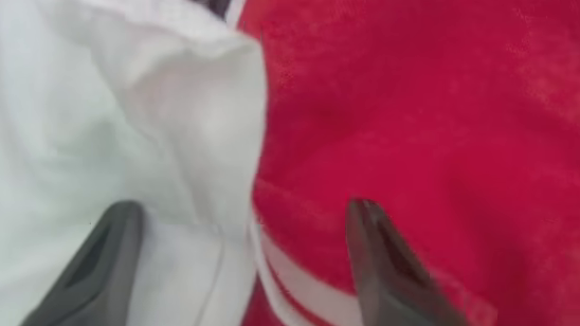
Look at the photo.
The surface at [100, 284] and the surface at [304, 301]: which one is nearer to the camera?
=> surface at [100, 284]
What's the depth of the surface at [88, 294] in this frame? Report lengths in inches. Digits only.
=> 2.9
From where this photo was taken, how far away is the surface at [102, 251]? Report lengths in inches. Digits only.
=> 3.3
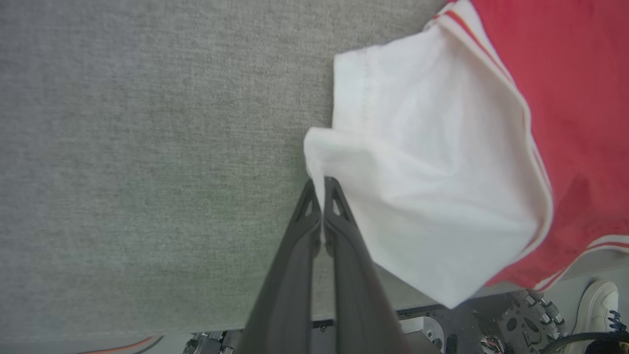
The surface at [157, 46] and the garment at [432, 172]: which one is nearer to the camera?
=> surface at [157, 46]
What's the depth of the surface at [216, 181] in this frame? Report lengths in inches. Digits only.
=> 4.0
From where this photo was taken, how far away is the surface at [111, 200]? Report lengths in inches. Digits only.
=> 3.7
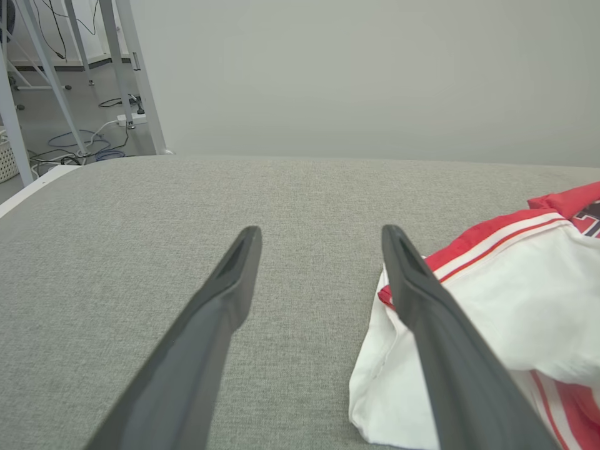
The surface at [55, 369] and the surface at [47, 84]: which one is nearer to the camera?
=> surface at [55, 369]
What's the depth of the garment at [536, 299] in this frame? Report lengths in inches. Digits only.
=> 7.5
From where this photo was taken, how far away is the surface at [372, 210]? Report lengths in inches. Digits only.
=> 12.5
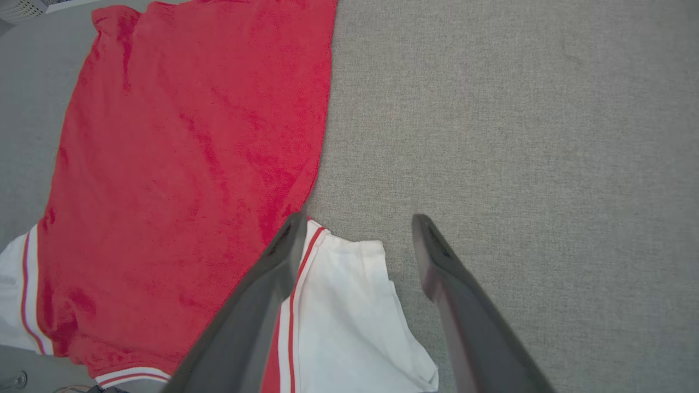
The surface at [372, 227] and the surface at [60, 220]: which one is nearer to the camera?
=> surface at [372, 227]
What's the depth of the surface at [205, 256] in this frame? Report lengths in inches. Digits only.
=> 9.0
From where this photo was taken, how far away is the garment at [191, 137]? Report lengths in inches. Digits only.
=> 10.0
